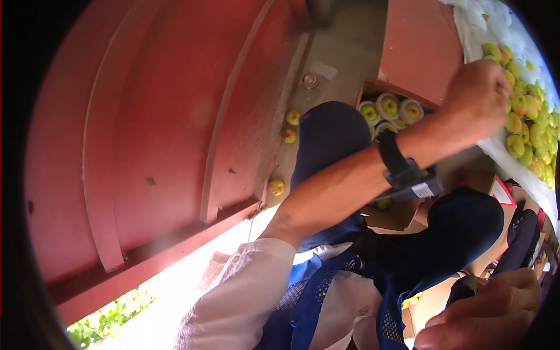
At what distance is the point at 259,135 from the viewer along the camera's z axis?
63.4cm

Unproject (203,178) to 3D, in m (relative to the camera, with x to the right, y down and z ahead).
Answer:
(-0.241, -0.006, 0.417)

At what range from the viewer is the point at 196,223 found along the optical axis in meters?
0.417

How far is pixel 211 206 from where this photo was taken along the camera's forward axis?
439 mm

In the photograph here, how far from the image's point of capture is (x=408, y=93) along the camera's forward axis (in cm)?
30.7

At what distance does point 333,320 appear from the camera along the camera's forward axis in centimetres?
19.2

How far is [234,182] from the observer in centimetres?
56.0

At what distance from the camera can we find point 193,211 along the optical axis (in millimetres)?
402

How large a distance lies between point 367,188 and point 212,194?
388mm

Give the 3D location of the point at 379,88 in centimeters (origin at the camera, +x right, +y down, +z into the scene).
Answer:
(18.2, -20.4, 32.8)

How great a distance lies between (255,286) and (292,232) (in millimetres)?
92

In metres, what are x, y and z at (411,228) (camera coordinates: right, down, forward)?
(0.345, 0.142, 0.447)

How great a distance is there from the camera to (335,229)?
344mm

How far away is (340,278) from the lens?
0.921 ft
